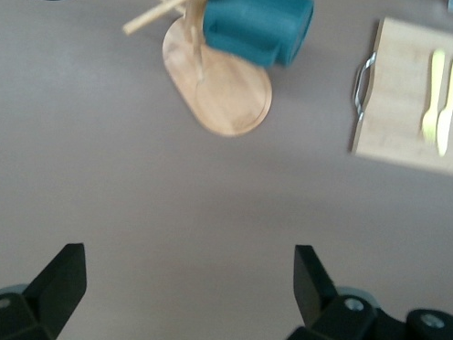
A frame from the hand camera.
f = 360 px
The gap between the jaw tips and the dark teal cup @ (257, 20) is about 24.5 centimetres.
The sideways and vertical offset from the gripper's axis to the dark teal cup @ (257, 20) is 5.3 centimetres right and 15.2 centimetres up.
